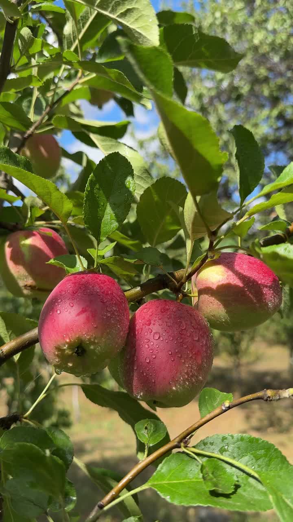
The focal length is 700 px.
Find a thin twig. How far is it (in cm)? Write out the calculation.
Position in the image: (46, 114)
Opposite edges: (16, 152), (81, 74)
Size in the image = sqrt((81 - 16)^2 + (152 - 74)^2) = 102 px
True size: about 8.9 cm
Distance from the camera = focal length * true size / size in the image = 700 * 8.9 / 102 = 61.1 cm
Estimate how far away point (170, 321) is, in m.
0.453
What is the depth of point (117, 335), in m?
0.441
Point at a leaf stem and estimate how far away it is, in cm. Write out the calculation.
Position in the image: (40, 397)
Opposite edges: (24, 418), (55, 374)
Size in the image = sqrt((55 - 24)^2 + (418 - 374)^2) = 54 px
True size: about 4.1 cm
Distance from the camera = focal length * true size / size in the image = 700 * 4.1 / 54 = 53.1 cm
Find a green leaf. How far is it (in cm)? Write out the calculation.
Position in the image: (184, 131)
Opposite edges: (124, 42), (215, 186)
Size in the image = sqrt((215 - 124)^2 + (186 - 42)^2) = 170 px
True size: about 8.9 cm
Distance from the camera = focal length * true size / size in the image = 700 * 8.9 / 170 = 36.6 cm
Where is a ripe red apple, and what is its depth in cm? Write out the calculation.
Position in the image: (167, 353)
Opposite edges: (158, 405), (174, 301)
Size in the image = sqrt((174 - 158)^2 + (405 - 301)^2) = 105 px
True size: about 6.8 cm
Distance from the camera = focal length * true size / size in the image = 700 * 6.8 / 105 = 45.3 cm
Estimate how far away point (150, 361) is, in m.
0.447
